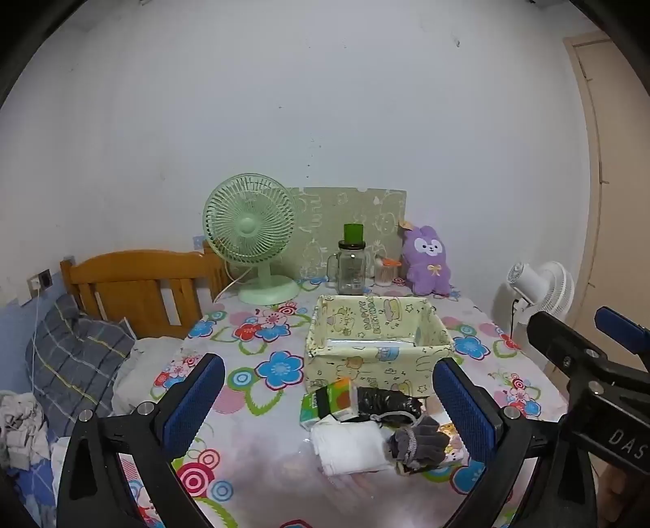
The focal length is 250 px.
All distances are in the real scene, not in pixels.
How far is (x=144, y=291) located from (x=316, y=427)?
34.02 inches

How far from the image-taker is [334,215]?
0.740 metres

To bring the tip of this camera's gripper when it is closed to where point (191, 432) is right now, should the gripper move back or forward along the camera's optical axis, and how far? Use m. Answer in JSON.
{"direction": "back", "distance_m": 0.062}

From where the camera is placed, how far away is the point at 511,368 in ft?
1.170

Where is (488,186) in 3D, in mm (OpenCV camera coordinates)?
(572, -347, 707)

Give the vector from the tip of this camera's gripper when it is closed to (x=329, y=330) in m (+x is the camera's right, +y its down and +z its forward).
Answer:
(0.003, 0.050, 0.324)

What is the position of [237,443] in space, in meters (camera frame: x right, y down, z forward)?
(-0.115, 0.203, 0.256)

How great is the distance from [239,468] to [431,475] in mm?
225

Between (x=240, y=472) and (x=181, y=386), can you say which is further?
(x=240, y=472)

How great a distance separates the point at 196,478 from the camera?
19.5 cm

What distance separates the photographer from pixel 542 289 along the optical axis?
63.8cm

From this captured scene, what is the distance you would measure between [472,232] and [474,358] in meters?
0.543

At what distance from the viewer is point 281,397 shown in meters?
0.340

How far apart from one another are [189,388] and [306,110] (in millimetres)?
771

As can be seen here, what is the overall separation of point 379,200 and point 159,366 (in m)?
0.771

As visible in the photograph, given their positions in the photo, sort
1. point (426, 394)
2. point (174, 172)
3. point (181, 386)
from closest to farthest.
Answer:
point (181, 386) → point (426, 394) → point (174, 172)

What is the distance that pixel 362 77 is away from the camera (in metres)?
0.570

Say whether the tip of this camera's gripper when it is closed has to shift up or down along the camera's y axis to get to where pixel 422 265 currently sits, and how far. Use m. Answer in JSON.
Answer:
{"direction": "up", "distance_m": 0.086}

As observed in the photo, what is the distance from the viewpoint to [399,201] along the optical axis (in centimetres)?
72.8

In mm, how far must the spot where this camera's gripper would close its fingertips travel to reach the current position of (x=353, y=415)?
184

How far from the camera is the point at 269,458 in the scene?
0.241 m

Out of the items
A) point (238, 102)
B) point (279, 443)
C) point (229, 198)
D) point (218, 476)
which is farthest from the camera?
point (238, 102)

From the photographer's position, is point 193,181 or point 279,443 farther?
point 193,181

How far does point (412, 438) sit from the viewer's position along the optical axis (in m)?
0.204

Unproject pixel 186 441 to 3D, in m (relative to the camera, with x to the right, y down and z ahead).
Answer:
(-0.049, 0.055, 0.064)

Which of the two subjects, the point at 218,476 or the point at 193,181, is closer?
the point at 218,476

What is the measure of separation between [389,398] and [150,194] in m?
0.910
